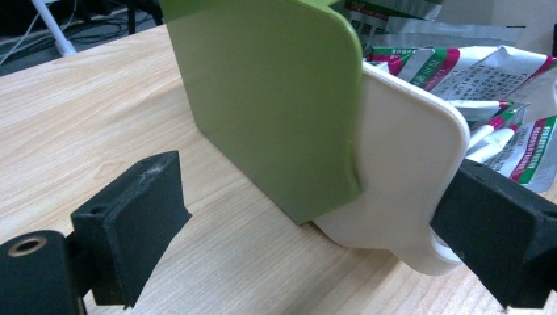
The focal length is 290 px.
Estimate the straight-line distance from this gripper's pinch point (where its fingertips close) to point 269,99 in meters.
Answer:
0.04

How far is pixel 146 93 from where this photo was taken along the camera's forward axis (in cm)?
26.4

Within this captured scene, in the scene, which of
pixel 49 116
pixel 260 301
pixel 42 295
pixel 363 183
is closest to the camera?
pixel 42 295

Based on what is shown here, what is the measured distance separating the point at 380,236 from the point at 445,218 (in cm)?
3.8

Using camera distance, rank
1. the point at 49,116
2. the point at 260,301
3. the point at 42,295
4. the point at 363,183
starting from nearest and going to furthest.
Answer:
the point at 42,295 → the point at 363,183 → the point at 260,301 → the point at 49,116

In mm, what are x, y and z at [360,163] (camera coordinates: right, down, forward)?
(29, 2, 102)

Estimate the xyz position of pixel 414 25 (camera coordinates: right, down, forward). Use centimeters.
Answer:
(7.3, -7.1, 15.2)

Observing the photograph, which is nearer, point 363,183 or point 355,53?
point 355,53

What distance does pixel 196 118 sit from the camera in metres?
0.22

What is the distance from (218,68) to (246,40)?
0.119 ft

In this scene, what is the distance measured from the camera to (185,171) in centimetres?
20.6

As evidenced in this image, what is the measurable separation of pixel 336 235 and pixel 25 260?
132 millimetres

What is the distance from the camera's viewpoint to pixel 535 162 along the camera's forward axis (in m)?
0.15

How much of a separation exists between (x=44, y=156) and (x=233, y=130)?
15.7 centimetres

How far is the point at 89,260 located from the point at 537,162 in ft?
0.65

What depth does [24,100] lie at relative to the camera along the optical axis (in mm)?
259

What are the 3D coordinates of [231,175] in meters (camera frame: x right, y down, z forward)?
(-0.033, 0.012, 0.203)

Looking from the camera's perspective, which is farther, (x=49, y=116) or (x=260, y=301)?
(x=49, y=116)

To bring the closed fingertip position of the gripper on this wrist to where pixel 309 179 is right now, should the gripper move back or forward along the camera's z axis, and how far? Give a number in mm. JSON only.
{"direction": "forward", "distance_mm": 21}

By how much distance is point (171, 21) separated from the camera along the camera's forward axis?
0.535ft

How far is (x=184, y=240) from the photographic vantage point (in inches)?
6.76

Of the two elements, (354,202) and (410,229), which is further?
(354,202)

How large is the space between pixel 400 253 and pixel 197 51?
140mm

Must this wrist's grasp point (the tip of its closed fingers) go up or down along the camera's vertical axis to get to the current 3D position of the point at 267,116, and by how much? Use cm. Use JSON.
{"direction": "up", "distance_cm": 2.7}

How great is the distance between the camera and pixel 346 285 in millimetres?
154

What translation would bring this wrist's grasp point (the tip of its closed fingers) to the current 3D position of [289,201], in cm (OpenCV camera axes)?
(-0.3, 1.8, 5.2)

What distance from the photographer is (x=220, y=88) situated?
0.520 ft
